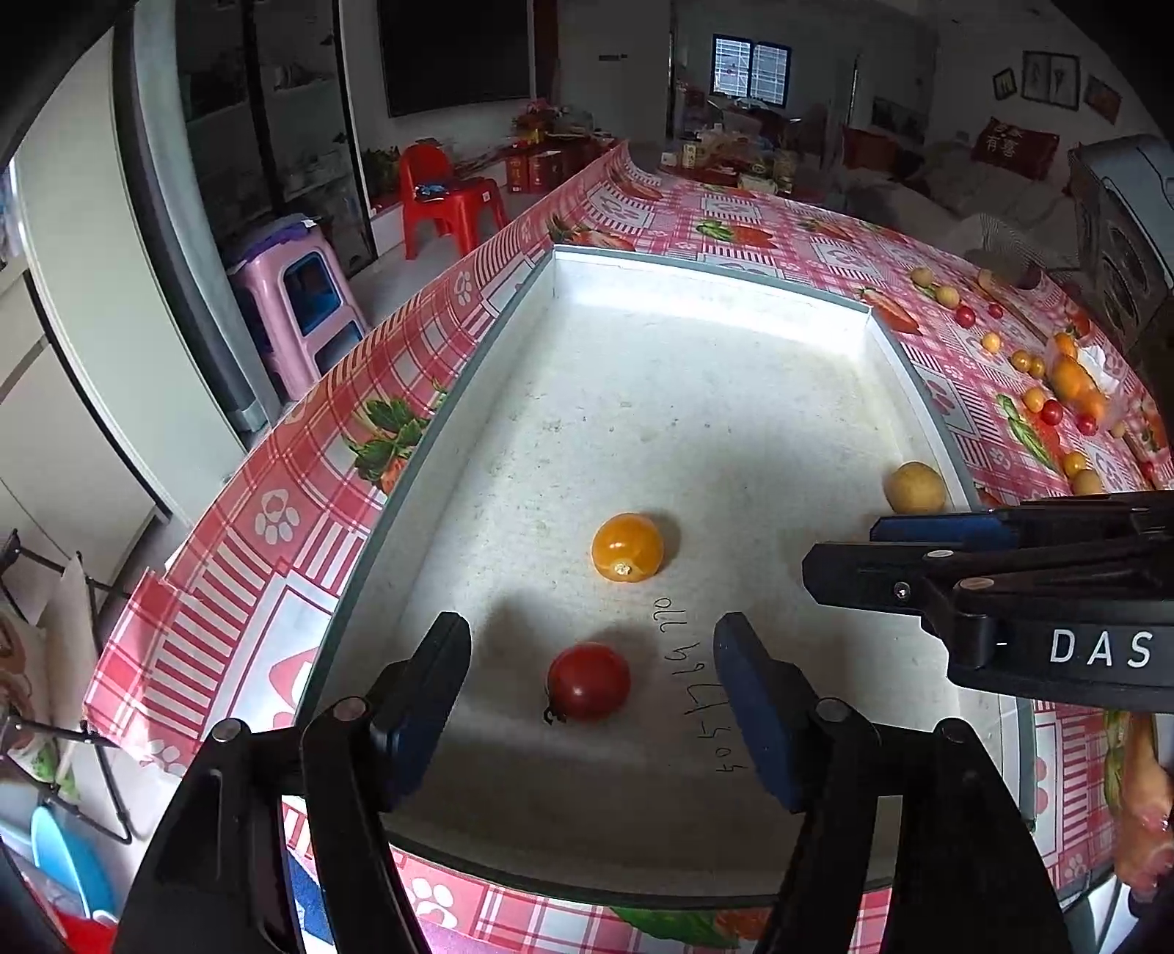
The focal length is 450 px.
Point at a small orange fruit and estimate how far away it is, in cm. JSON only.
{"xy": [629, 544], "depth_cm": 13.4}
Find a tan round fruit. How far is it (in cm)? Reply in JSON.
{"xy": [915, 488], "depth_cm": 15.1}
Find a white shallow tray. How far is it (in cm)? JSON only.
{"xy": [743, 412], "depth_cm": 20.1}
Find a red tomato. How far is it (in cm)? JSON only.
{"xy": [588, 680], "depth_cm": 10.9}
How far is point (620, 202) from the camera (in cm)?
42.5
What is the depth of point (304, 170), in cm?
108.6
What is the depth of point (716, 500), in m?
0.167
